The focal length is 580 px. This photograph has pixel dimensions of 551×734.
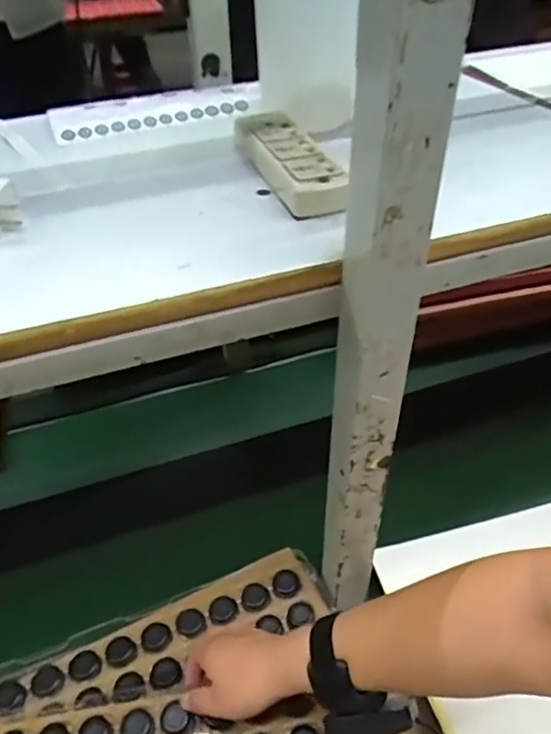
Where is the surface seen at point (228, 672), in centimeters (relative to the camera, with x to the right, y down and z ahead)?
(-3.9, 25.6, 48.6)

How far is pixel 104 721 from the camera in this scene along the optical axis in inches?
20.78

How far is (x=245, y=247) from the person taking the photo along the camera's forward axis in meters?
0.441

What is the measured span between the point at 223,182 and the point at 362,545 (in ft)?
1.194

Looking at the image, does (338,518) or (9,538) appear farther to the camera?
(9,538)

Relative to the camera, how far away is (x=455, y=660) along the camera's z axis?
38.7 centimetres

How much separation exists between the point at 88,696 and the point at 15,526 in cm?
35.4

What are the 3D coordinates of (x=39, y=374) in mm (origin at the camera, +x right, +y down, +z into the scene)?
(-148, 5, 363)

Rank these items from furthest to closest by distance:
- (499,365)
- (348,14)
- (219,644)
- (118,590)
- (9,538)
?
(499,365) > (9,538) > (118,590) > (219,644) > (348,14)

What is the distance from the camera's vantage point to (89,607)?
680 millimetres

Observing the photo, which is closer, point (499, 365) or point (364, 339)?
point (364, 339)

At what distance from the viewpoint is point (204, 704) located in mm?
491

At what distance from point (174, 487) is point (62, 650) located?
31.5cm

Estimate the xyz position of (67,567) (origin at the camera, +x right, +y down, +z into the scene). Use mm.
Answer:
(-249, 240, 693)

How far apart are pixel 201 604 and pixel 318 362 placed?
0.476m

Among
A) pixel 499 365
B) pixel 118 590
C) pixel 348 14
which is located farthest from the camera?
pixel 499 365

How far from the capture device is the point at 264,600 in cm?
62.0

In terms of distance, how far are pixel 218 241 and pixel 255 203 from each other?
45 mm

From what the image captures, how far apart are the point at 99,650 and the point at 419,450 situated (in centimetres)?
52.3

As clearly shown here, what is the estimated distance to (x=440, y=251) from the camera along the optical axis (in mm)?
409

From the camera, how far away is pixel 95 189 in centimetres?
48.7

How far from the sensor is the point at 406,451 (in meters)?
0.886

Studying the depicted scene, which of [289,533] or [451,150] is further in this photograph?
[289,533]
